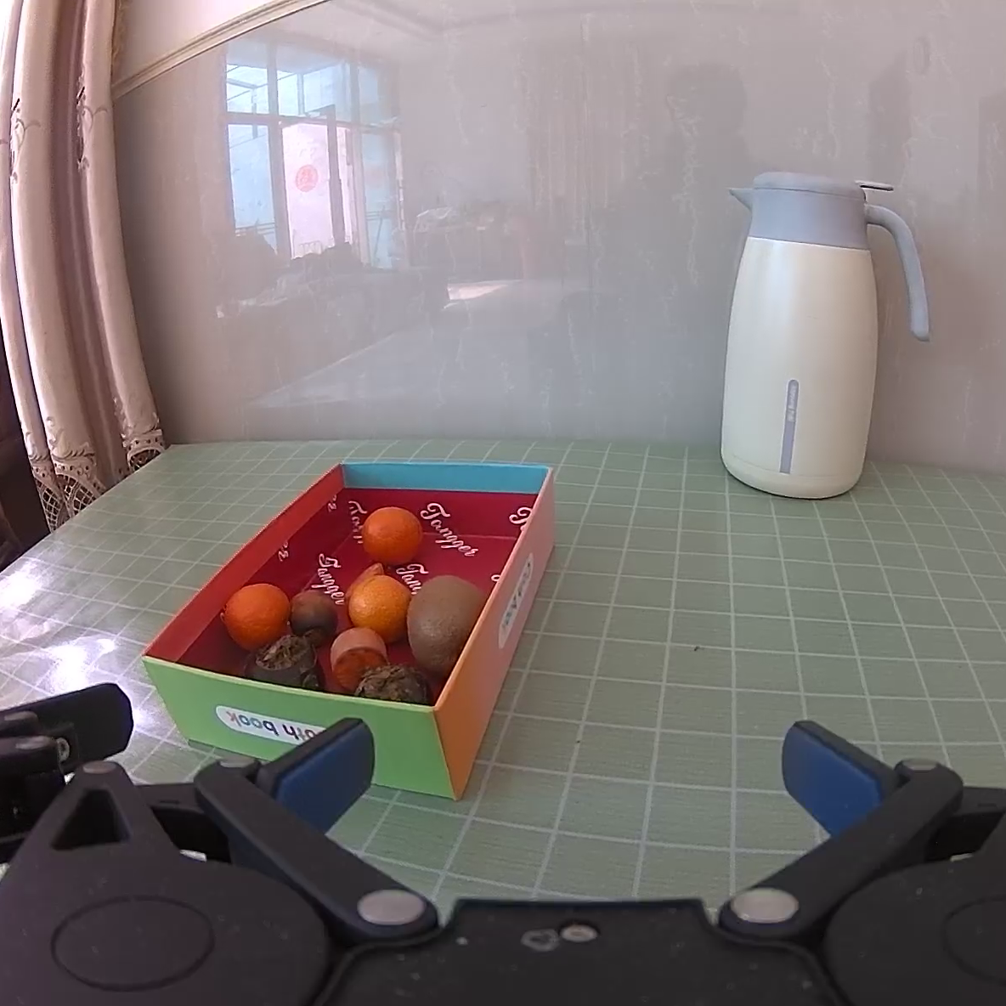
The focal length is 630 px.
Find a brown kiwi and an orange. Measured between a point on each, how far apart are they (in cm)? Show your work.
Brown kiwi: pixel (446, 607), depth: about 31.4 cm
Orange: pixel (389, 530), depth: about 40.6 cm
Difference across the image: about 7.5 cm
Depth difference = 40.6 - 31.4 = 9.2 cm
Distance = sqrt(difference across the image^2 + depth difference^2) = sqrt(7.5^2 + 9.2^2) = 11.9 cm
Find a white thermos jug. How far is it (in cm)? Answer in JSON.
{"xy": [805, 303], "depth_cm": 42.3}
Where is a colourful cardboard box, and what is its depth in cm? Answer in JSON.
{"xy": [483, 515], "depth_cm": 44.9}
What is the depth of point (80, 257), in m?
0.539
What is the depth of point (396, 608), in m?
0.336
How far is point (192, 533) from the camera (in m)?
0.482
